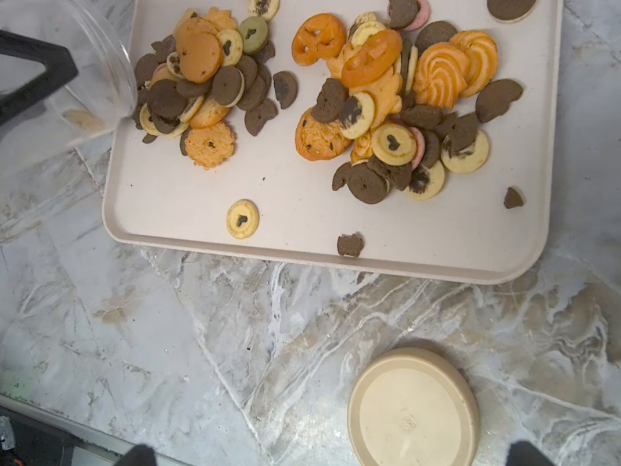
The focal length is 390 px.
Which edge of the image, left or right, is the gripper closer to than the round beige lid is? Answer: left
If the image were cropped to keep only x < width / 2, would the part of the tray at (x=451, y=237) be cut out? Answer: yes
Would telling the robot to swing its gripper rightward in the camera frame send it toward it or away from it, with respect to the round beige lid? Answer: toward it
